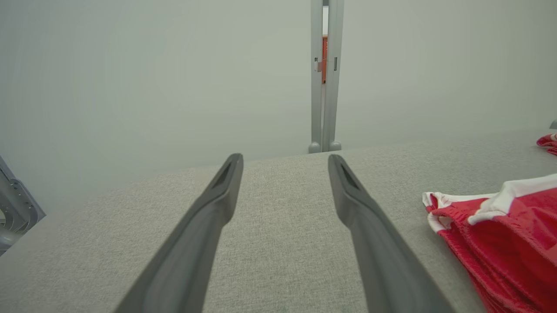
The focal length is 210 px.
Looking at this photo, what's the depth of the spot at pixel (154,218)? -> Approx. 26.3cm.
Roughly how far is the spot at pixel (428,100) from the spot at pixel (142,22) in the actual scene? -> Approx. 83.8cm.
which one is more distant the spot at pixel (400,116) or the spot at pixel (361,38) -> The spot at pixel (400,116).
Compared with the spot at pixel (428,100), is the spot at pixel (386,21) farther from the camera? -> No.
